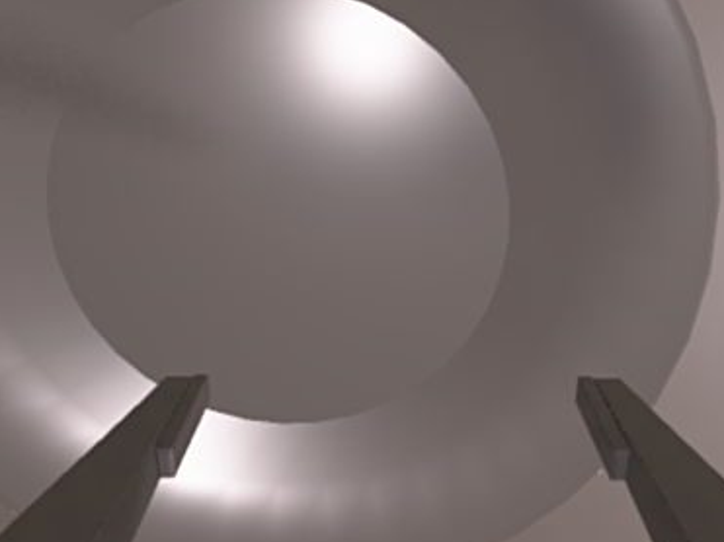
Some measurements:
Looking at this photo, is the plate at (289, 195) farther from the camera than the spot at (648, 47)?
Yes
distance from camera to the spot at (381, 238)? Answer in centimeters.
Around 16.8 cm.
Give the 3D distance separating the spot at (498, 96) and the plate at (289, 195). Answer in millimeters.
Estimated: 55 mm.
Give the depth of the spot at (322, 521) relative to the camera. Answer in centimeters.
I'd estimate 18.8 cm.
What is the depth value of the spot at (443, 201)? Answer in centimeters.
Depth: 16.4 cm.
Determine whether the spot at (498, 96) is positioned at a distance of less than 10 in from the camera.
Yes
